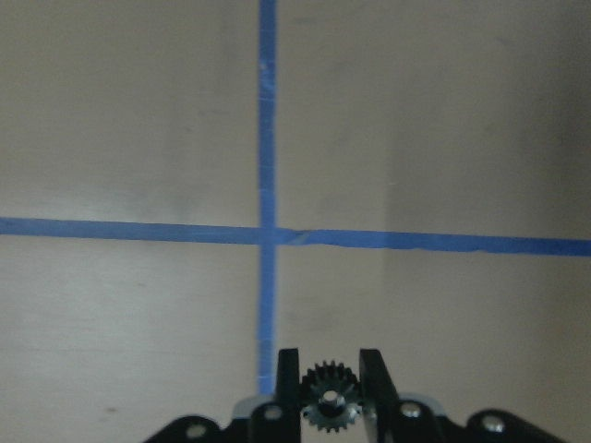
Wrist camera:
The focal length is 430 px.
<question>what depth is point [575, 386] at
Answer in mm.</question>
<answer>260 millimeters</answer>
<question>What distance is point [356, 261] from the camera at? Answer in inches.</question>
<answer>9.9 inches</answer>
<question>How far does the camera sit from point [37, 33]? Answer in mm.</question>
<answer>237 millimeters</answer>
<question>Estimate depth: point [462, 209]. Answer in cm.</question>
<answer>24.8 centimeters</answer>
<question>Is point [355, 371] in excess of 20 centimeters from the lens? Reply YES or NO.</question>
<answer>YES</answer>
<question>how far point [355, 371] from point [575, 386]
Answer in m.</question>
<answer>0.135 meters</answer>
